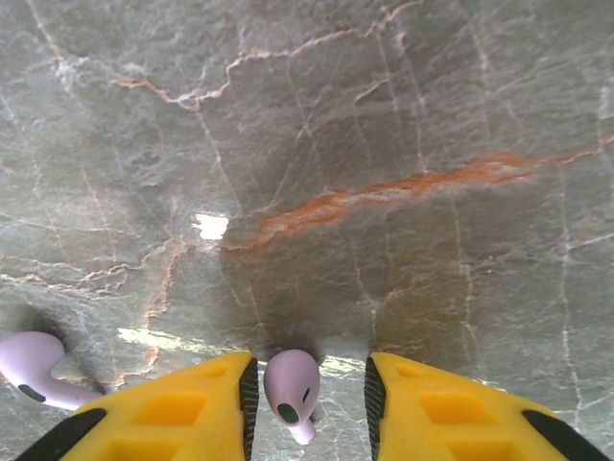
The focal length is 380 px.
The real-world distance between point column 379, row 150 and the pale purple earbud seen at column 290, row 381 is approximately 5.2 centimetres.
From the lens, point column 252, row 255 is about 8.3 centimetres away.
From where the picture was taken, the pale purple earbud seen at column 290, row 381 is about 8.0 centimetres away.
The 3D distance between point column 460, row 234 and point column 172, row 25 comes to 6.6 centimetres.
The camera is separated from point column 142, row 94 by 7.2 centimetres.
The distance between the camera and point column 213, row 407 comes out to 6.4 centimetres.
